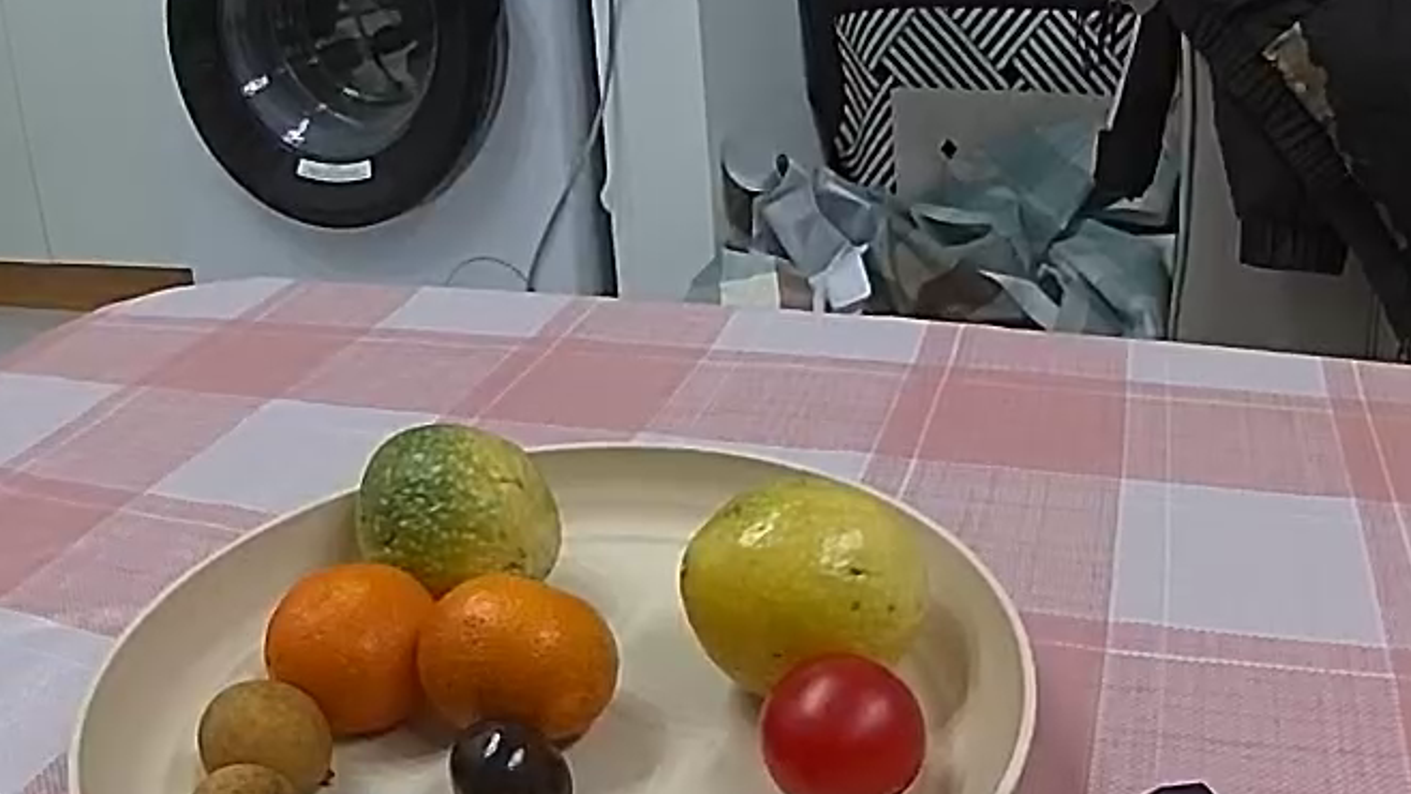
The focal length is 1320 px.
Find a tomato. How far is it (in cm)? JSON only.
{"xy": [843, 737], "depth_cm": 22.6}
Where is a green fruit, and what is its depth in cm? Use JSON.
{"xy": [451, 505], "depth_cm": 27.8}
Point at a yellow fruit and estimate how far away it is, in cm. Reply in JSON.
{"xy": [271, 728], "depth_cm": 23.6}
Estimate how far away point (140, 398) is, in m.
0.46
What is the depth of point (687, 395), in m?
0.41
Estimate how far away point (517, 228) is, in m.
1.34
